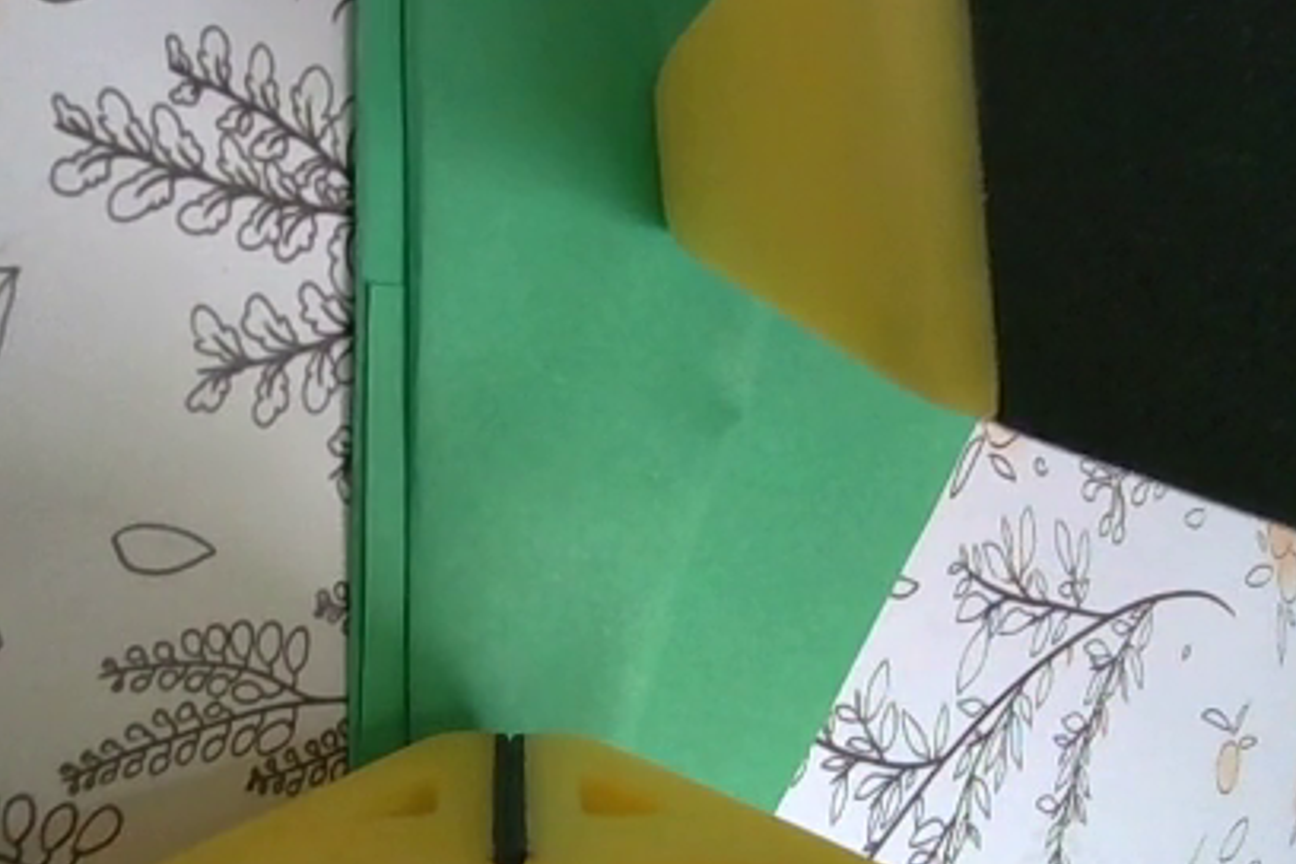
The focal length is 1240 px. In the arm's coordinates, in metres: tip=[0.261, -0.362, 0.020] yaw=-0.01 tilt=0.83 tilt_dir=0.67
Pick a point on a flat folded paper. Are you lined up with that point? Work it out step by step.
Flat folded paper: pixel (633, 439)
Spot straight below the gripper: (466, 779)
Offset right in the image ≈ 0.016 m
Offset up in the image ≈ 0.026 m
Image right, in the arm's axes = (cos(yaw), sin(yaw)) = (cos(-0.01), sin(-0.01)) = (1.000, -0.010)
Image up, in the arm's axes = (-sin(yaw), cos(yaw)) = (0.010, 1.000)
Move = offset right × image right + offset up × image up = 0.016 × (1.000, -0.010) + 0.026 × (0.010, 1.000) = (0.016, 0.026) m
Goal = tip + move = (0.261, -0.362) + (0.016, 0.026) = (0.277, -0.336) m
Distance to move = √(0.016² + 0.026²) = 0.031 m
Lined up (within 0.02 m)? 0.031 ≥ 0.02, so no
